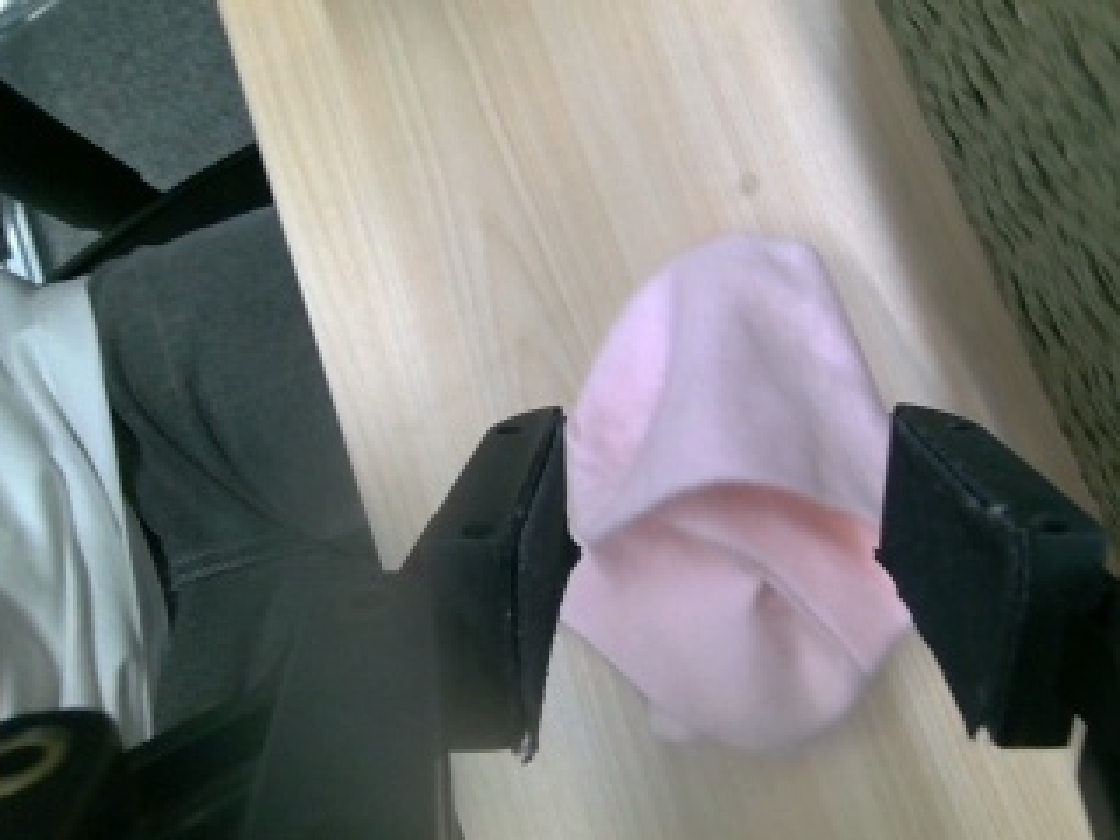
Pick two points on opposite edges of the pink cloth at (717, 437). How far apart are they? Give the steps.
Real span ≈ 13.9 cm
Edge pixels: (698, 250), (750, 747)
Span in pixels = √((750 - 698)² + (747 - 250)²) = 500 px
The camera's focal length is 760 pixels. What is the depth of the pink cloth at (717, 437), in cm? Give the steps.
Depth = focal length · real span / span in pixels = 760 · 13.9 / 500 = 21.1 cm
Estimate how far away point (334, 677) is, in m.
0.060
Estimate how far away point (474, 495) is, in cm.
8.3
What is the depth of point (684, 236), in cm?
22.3
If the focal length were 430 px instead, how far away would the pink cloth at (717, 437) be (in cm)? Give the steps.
Depth = focal length · real span / span in pixels = 430 · 13.9 / 500 = 12.0 cm
